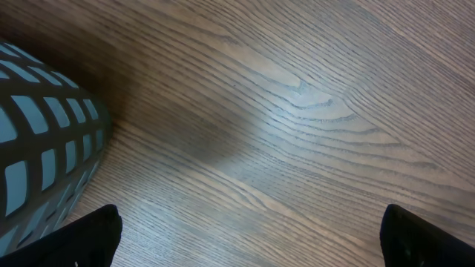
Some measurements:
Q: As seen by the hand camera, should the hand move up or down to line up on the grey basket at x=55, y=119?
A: Up
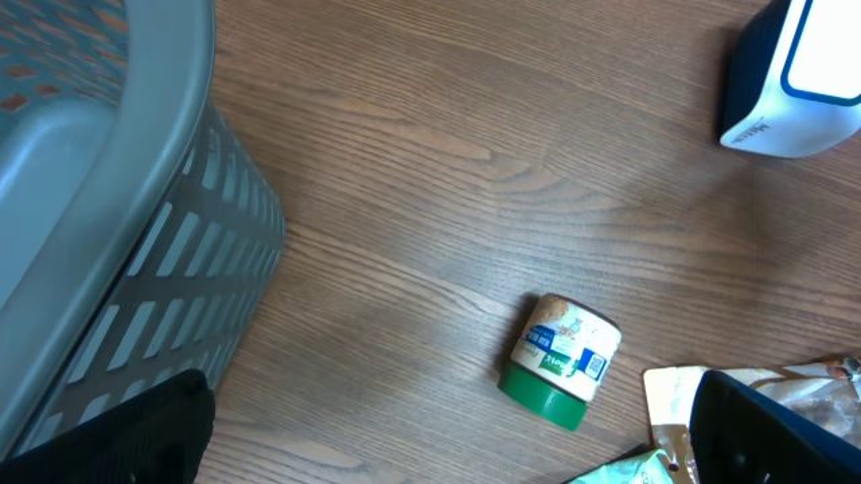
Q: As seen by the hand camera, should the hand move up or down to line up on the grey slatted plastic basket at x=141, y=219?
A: Up
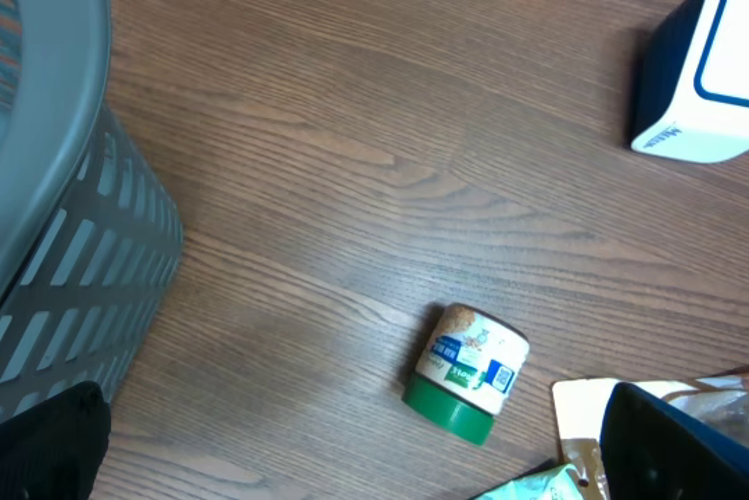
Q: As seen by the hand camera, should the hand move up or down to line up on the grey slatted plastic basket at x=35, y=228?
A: Up
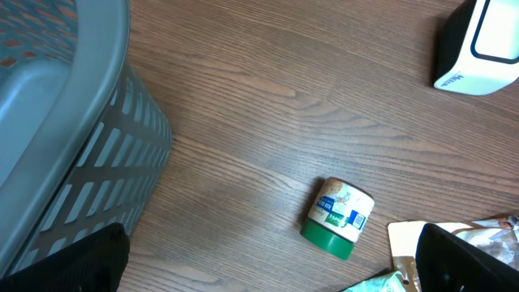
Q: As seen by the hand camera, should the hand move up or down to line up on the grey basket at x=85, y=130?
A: Up
